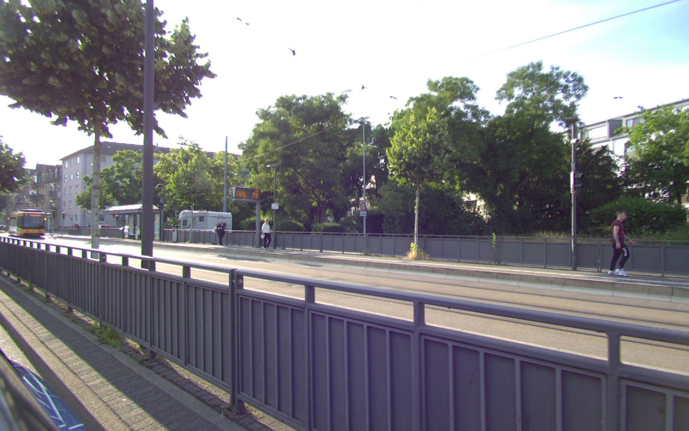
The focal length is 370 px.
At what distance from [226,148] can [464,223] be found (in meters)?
27.9

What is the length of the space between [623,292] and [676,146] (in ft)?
70.0

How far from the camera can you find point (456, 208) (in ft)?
95.9

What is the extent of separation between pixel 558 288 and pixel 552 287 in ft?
0.43

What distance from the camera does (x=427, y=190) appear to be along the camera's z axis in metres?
24.4

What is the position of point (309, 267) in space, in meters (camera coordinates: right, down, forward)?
(-1.36, 1.97, 14.30)

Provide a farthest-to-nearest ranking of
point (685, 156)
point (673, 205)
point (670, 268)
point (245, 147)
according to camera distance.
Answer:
point (245, 147) > point (685, 156) > point (673, 205) > point (670, 268)

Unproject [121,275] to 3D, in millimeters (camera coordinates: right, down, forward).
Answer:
(-5525, 1450, 8966)

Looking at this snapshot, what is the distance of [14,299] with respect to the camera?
635 cm

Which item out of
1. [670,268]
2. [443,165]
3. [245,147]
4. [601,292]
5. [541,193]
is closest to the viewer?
[601,292]

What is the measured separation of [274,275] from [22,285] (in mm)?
6240

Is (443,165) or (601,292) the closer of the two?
(601,292)

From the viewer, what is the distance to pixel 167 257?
19.0m

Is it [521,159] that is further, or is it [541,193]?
[541,193]

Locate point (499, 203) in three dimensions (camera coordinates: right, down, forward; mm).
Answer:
(10848, -785, 25842)

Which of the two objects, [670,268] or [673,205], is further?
[673,205]

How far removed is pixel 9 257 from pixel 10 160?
12755mm

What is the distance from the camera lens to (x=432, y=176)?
1371 cm

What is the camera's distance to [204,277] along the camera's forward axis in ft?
36.8

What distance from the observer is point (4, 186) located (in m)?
17.8

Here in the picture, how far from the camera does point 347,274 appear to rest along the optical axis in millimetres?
12271

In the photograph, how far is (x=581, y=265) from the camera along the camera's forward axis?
11.3 m

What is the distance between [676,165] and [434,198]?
14909 millimetres
